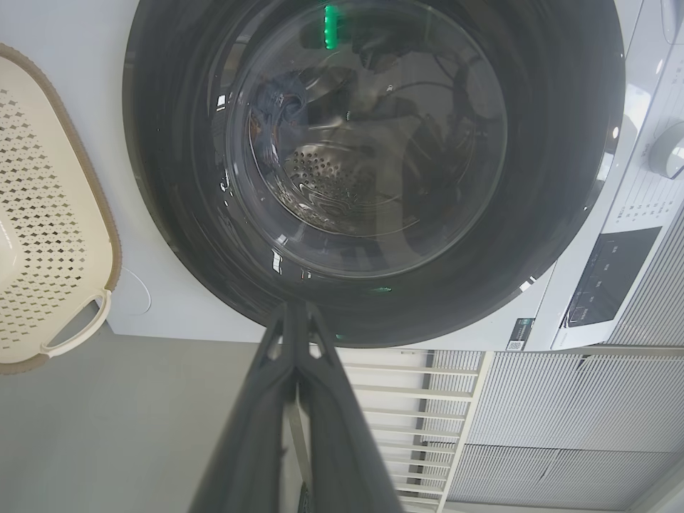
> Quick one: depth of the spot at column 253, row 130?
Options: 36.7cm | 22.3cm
36.7cm
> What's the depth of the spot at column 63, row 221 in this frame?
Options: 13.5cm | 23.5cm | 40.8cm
40.8cm
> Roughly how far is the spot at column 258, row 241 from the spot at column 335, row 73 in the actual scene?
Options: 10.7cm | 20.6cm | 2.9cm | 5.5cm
20.6cm
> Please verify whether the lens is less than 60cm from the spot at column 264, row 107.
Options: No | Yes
Yes
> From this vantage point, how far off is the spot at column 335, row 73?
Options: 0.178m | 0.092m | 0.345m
0.345m
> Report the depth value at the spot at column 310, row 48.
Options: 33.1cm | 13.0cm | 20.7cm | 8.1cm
33.1cm
